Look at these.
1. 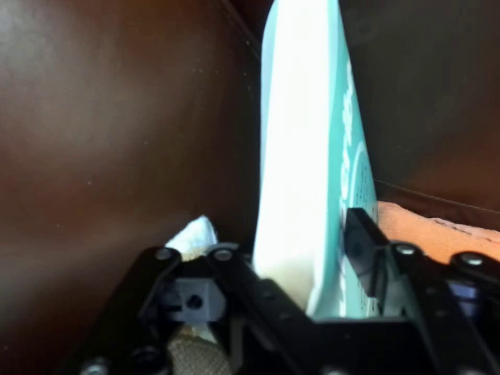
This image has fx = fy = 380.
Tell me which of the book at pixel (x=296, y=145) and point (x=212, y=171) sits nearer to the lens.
Going with the book at pixel (x=296, y=145).
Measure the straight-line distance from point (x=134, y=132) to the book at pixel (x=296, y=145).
Somewhere around 0.07 m.
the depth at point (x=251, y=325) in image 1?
Around 0.10 m.
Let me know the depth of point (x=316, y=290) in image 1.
Maybe 0.13 m.
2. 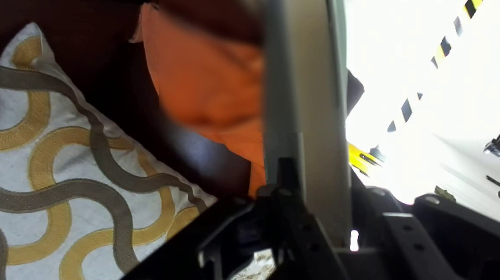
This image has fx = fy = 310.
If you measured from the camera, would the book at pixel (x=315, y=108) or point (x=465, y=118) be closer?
Going with the book at pixel (x=315, y=108).
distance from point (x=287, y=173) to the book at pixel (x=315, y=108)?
Looks like 0.03 m.
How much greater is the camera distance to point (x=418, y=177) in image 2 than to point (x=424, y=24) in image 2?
Roughly 0.79 m farther from the camera.
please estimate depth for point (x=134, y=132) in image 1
Depth: 0.16 m.
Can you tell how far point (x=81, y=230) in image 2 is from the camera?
The depth is 0.35 m.
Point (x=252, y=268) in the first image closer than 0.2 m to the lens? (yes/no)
Yes.
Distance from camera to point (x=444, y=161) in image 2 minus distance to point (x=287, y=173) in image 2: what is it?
Roughly 1.89 m farther from the camera.
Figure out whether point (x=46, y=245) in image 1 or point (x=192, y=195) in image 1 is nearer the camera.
Point (x=46, y=245) in image 1 sits closer.
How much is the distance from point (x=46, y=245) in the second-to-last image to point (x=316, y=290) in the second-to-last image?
They're about 0.10 m apart.
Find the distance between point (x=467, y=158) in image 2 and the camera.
Point (x=467, y=158) in image 2 sits about 2.07 m away.
